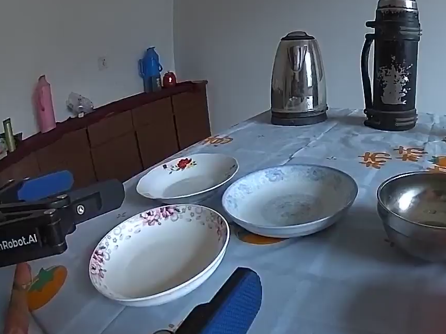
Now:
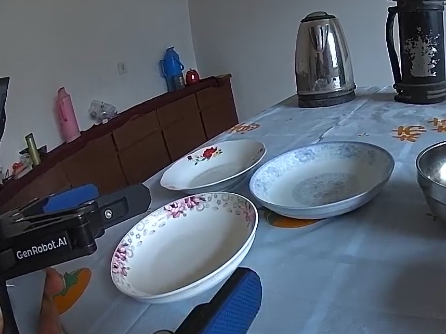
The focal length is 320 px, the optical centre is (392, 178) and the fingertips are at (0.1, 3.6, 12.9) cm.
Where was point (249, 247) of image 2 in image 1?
[220, 260]
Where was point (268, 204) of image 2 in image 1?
[238, 221]
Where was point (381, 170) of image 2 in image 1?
[345, 196]
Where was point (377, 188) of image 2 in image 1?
[340, 213]
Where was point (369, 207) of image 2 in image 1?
[332, 230]
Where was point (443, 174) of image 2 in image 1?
[401, 204]
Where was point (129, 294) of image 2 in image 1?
[106, 295]
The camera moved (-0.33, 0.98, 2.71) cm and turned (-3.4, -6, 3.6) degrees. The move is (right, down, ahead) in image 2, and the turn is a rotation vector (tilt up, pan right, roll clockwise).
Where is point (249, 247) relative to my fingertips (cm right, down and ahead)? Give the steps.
Match in image 1: (220, 260)
Lens distortion: too large to triangulate
Depth by eye ~ 25.7 cm
Right of the camera ~ -12.6 cm
Down from the camera ~ 6.1 cm
From the fingertips = (right, down, depth) - fingertips = (-12.6, 6.1, 25.7) - (0.1, 3.6, 12.9) = (-12.7, 2.5, 12.8) cm
Would the fingertips close on that exact spot? no
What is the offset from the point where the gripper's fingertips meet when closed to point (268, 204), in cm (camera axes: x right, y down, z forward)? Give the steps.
Match in image 1: (238, 221)
Lens distortion: too large to triangulate
Depth by eye ~ 31.0 cm
Right of the camera ~ -12.7 cm
Down from the camera ~ 2.7 cm
From the fingertips = (right, down, depth) - fingertips = (-12.7, 2.7, 31.0) - (0.1, 3.6, 12.9) = (-12.8, -0.9, 18.1) cm
Would the fingertips close on that exact spot? no
